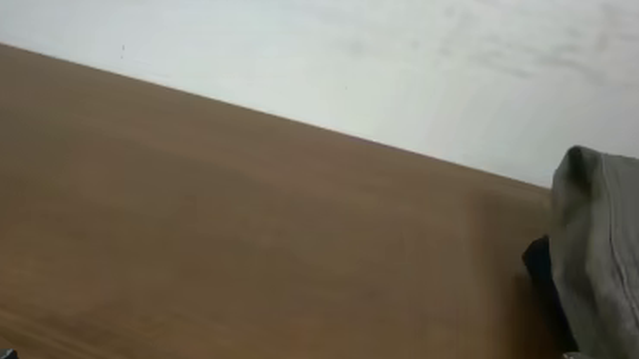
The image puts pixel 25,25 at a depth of 656 mm.
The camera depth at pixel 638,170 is 427 mm.
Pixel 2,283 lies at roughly 333 mm from the camera.
